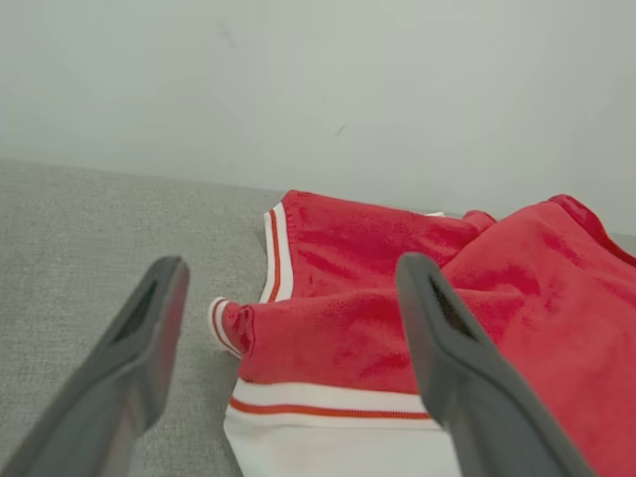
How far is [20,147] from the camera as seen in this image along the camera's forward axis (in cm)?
52.0

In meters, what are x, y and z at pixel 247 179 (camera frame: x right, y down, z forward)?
(-0.084, -0.071, 0.623)

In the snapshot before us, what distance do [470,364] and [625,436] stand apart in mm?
249

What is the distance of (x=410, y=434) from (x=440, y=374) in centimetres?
15.5

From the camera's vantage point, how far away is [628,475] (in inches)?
9.95

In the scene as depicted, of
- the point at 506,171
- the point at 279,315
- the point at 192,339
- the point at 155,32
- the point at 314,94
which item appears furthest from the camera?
the point at 506,171

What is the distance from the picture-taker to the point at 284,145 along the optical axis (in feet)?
2.019

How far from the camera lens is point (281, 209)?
334mm

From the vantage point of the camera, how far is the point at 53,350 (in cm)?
20.9

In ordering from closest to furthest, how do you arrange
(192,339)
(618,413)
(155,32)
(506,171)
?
(192,339)
(618,413)
(155,32)
(506,171)

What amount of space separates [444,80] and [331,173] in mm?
173

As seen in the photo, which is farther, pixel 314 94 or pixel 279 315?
pixel 314 94

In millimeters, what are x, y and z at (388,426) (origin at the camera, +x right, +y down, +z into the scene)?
(29, 79, 223)

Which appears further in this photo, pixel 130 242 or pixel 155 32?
pixel 155 32

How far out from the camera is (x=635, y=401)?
11.65 inches

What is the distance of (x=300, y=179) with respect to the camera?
2.114 ft

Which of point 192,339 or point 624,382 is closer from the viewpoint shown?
point 192,339

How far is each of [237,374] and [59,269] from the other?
0.106 metres

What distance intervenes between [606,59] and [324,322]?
2.139 ft

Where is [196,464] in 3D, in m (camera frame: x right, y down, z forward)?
(-0.044, 0.083, 0.188)

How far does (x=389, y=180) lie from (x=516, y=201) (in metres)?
0.210

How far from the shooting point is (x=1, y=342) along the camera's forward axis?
0.205m

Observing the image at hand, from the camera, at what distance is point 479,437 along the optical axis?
7.2 cm
